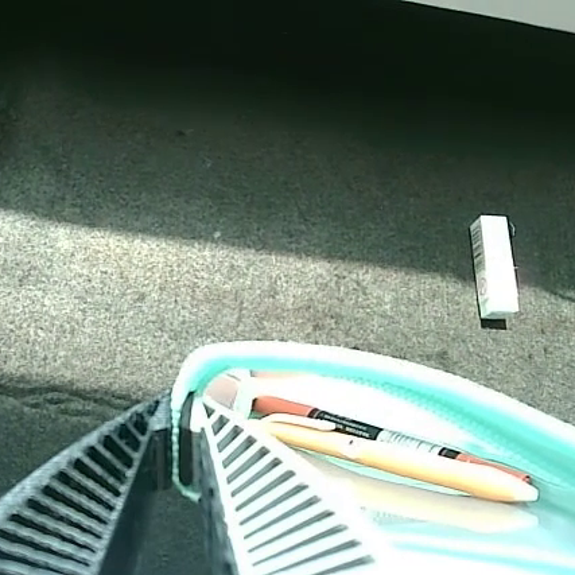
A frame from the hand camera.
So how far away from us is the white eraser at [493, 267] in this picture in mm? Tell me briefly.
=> 336 millimeters, roughly.
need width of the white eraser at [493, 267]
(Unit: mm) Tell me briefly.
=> I'd say 22 millimeters.
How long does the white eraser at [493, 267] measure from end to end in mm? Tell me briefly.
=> Roughly 62 millimeters.
